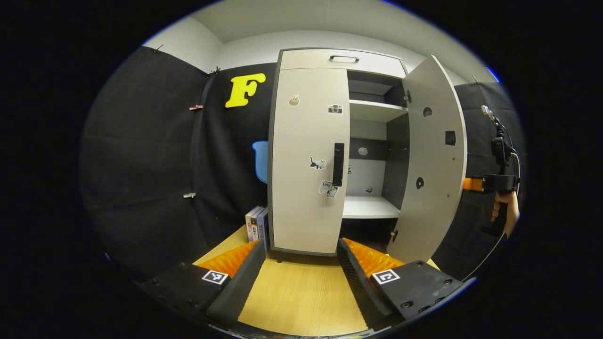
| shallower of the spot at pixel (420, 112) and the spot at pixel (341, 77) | The spot at pixel (420, 112) |
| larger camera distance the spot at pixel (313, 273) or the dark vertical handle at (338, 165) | The spot at pixel (313, 273) |
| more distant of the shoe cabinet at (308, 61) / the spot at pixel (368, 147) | The spot at pixel (368, 147) |
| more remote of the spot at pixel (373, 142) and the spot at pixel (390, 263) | The spot at pixel (373, 142) |
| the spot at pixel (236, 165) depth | 96.4 cm |
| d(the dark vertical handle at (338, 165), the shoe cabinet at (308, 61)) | 47.5 cm |
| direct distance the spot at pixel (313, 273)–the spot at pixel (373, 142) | 78.8 cm |
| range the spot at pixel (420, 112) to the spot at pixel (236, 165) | 104.6 cm |
